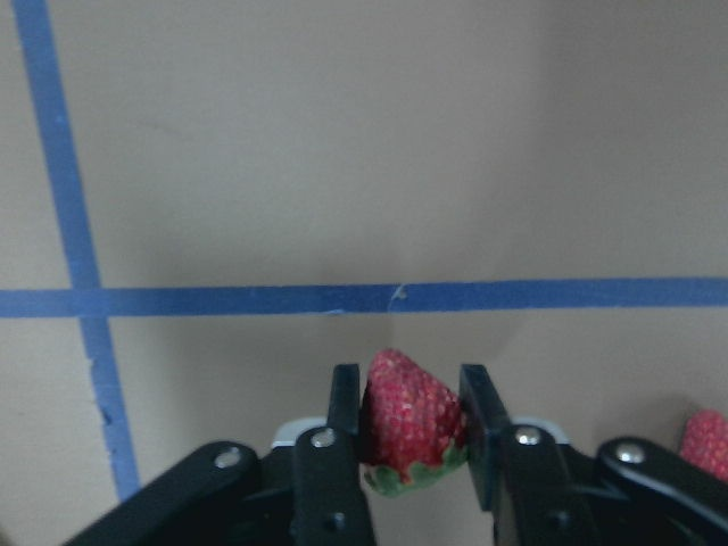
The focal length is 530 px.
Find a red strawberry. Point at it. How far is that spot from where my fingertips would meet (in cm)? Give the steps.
Where the fingertips would meet: pixel (411, 400), depth ≈ 15.9 cm
Red strawberry: pixel (408, 423), depth ≈ 13.9 cm
Ahead = object depth - fingertip depth = 13.9 - 15.9 = -2.0 cm
Right of the fingertips ≈ -0.2 cm
Down from the fingertips ≈ 0.1 cm
Total distance = √(ahead² + right² + down²) = √((-2.0)² + (-0.2)² + 0.1²) = 2.0 cm
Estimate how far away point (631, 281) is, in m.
0.164
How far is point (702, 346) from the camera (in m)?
0.170
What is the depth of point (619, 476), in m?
0.104
